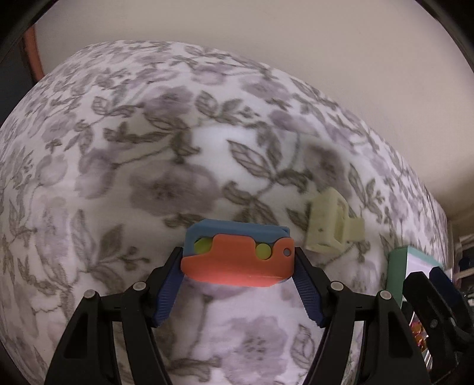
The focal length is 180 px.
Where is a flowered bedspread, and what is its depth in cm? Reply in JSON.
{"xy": [139, 141], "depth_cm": 15.7}
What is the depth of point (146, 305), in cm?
6.6
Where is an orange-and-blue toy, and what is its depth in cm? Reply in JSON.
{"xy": [221, 251], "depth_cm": 10.5}
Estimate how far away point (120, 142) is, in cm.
15.2
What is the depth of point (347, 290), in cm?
6.9
